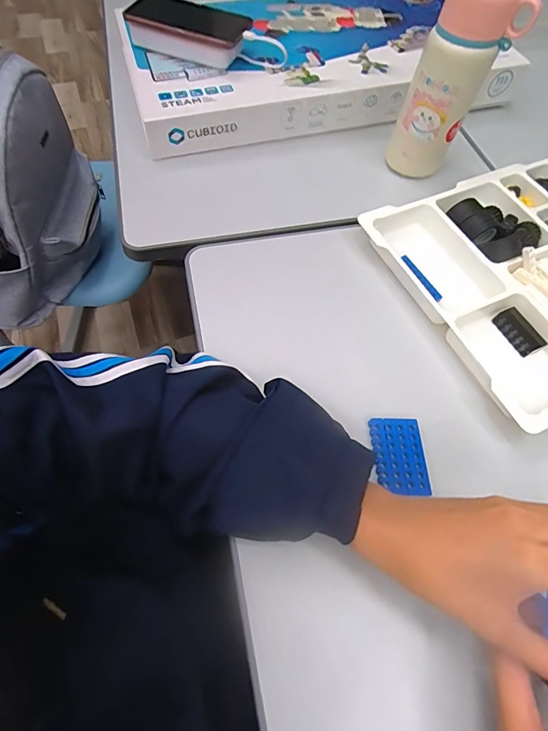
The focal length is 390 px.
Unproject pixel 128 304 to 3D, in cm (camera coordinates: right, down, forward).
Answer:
(-41.9, -17.7, 108.8)

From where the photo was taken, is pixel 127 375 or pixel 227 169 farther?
pixel 227 169

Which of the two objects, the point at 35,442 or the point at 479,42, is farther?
the point at 479,42

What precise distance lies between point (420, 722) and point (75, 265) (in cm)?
72.8

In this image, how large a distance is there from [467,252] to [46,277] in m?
0.632

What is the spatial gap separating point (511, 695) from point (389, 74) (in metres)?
0.650

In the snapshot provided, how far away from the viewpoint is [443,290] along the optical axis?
42.8 centimetres

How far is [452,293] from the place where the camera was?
0.425 m

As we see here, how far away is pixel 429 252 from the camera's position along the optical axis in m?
0.445

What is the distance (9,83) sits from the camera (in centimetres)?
42.3

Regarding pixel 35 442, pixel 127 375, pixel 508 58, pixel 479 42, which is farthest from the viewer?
pixel 508 58

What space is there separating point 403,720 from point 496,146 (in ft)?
2.295

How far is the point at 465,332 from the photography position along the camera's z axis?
0.429m

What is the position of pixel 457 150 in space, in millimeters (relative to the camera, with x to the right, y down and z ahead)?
(254, -301, 549)

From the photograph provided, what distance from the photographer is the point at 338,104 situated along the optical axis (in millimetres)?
514

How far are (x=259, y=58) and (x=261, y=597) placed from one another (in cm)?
62.9

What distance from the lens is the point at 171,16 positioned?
1.651 feet

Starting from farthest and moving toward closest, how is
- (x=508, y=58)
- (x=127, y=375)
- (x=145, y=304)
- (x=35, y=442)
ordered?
(x=145, y=304), (x=508, y=58), (x=127, y=375), (x=35, y=442)

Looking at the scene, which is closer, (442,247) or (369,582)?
(369,582)

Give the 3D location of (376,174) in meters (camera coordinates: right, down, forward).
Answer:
(0.148, -0.279, 0.567)

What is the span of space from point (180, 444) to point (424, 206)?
38.0cm

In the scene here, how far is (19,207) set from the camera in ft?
1.561

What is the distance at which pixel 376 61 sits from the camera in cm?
54.1
